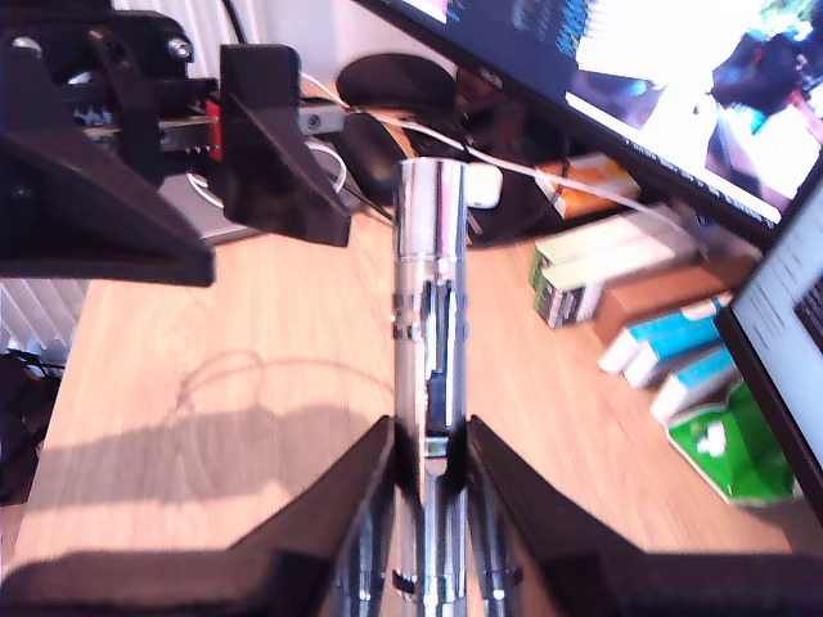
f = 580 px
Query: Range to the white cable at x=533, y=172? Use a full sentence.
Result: Measured from the camera, the white cable at x=533, y=172 is 669 millimetres away.
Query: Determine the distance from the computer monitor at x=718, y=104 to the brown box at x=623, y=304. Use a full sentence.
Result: The straight-line distance between the computer monitor at x=718, y=104 and the brown box at x=623, y=304 is 169 millimetres.
